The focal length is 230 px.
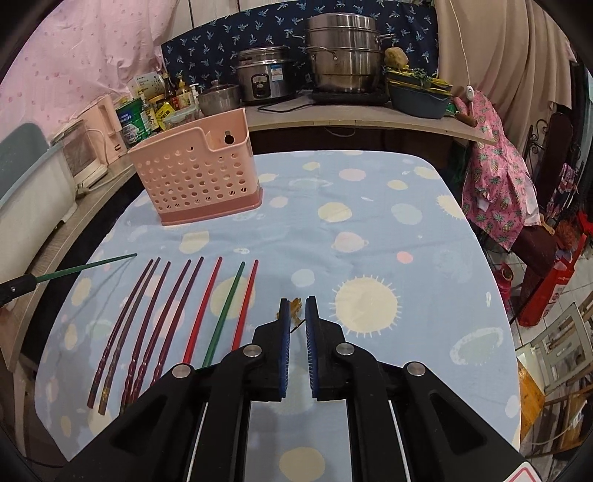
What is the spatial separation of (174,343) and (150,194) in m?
0.243

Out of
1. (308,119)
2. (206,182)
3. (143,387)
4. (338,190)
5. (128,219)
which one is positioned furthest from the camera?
(308,119)

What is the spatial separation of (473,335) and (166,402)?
24.4 centimetres

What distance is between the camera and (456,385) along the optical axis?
0.451ft

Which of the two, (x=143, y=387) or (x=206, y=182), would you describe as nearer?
(x=143, y=387)

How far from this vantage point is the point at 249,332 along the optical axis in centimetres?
20.7

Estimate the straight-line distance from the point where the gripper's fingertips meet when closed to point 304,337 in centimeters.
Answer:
8.1

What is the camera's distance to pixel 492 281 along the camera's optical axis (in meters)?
0.198

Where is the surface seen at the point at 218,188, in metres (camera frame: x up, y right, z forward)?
(0.090, -0.117, 0.316)

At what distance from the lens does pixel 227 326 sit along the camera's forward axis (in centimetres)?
21.3

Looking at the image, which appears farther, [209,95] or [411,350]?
[209,95]

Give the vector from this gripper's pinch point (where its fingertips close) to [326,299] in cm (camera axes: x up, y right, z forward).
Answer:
(-1.3, 2.7, 9.2)

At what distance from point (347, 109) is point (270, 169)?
1.354 ft

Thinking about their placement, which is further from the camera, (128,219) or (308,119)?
(308,119)

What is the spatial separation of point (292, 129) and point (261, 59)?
1.261ft

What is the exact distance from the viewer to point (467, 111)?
0.663 metres

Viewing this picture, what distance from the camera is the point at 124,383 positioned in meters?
0.166

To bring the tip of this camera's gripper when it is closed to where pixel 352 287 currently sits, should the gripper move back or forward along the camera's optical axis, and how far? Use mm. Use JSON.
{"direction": "forward", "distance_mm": 97}

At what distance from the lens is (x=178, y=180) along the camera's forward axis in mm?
295

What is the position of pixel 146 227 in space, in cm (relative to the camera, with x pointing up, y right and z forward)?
(3.9, -27.7, 35.5)

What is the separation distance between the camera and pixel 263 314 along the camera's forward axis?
0.218 metres

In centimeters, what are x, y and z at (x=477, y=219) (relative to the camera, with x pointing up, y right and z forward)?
(11.6, 70.6, 69.6)

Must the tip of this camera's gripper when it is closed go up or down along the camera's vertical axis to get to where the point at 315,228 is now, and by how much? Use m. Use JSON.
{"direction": "up", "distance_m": 0.063}

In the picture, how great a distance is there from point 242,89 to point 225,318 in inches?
36.32

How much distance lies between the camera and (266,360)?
75 mm

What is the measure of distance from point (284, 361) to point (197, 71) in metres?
1.415

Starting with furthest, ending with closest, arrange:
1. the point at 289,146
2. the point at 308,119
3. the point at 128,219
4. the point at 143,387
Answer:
1. the point at 289,146
2. the point at 308,119
3. the point at 128,219
4. the point at 143,387
